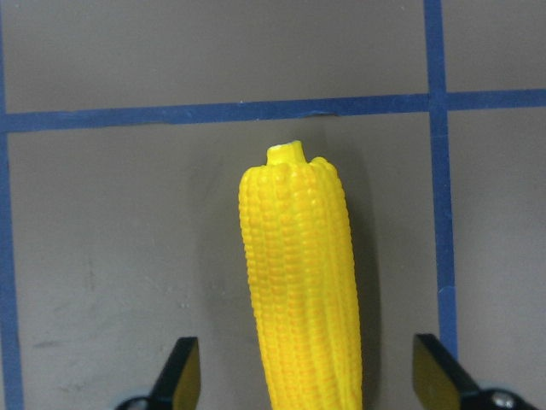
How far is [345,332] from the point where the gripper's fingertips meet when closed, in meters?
0.02

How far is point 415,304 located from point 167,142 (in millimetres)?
159

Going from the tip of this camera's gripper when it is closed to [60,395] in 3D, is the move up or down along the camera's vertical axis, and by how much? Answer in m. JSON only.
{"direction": "down", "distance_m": 0.044}

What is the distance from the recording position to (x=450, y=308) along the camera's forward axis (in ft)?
0.71

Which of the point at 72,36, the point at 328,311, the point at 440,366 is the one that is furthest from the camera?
the point at 72,36

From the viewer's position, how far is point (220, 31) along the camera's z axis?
20.7cm

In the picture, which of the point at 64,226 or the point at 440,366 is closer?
the point at 440,366

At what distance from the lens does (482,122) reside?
213 millimetres

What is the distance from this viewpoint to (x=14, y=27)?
0.20m

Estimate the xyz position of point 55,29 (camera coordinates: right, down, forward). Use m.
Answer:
(-0.114, -0.092, 0.205)

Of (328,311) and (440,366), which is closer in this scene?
(440,366)

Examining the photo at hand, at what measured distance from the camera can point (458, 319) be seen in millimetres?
217

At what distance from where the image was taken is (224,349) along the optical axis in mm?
214

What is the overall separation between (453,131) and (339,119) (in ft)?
0.20

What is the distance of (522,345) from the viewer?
219 mm

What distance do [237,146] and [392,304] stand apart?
11.9cm

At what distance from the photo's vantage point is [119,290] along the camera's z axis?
21.1cm

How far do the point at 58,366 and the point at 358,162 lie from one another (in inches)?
7.63

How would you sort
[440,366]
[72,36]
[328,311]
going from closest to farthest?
1. [440,366]
2. [328,311]
3. [72,36]

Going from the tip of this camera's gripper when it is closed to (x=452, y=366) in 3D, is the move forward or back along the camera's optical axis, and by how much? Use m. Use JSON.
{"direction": "back", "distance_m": 0.039}

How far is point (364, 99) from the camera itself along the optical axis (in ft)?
0.69

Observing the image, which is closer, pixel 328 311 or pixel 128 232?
pixel 328 311

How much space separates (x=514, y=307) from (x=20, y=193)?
27.3 cm

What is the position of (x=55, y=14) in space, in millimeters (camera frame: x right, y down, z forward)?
(-114, -100, 204)

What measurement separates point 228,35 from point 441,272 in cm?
17.1

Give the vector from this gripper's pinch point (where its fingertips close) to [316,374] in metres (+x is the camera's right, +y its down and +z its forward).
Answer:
(0.006, 0.014, 0.009)

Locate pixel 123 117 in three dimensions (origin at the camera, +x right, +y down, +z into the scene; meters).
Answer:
(-0.079, -0.047, 0.207)
